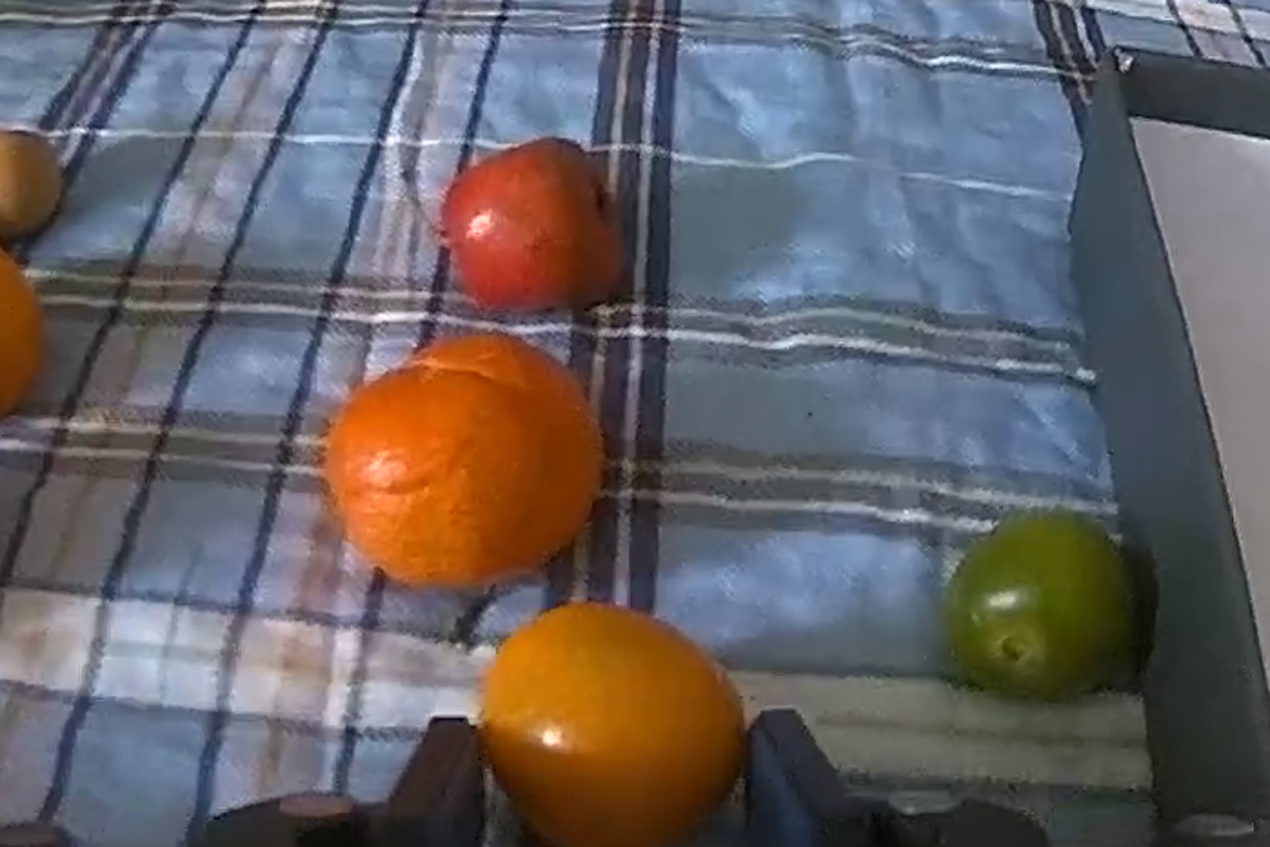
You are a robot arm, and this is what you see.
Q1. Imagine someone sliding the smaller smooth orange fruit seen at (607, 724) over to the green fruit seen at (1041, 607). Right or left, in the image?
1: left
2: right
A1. 2

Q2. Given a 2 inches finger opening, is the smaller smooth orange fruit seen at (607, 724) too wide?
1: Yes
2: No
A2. 2

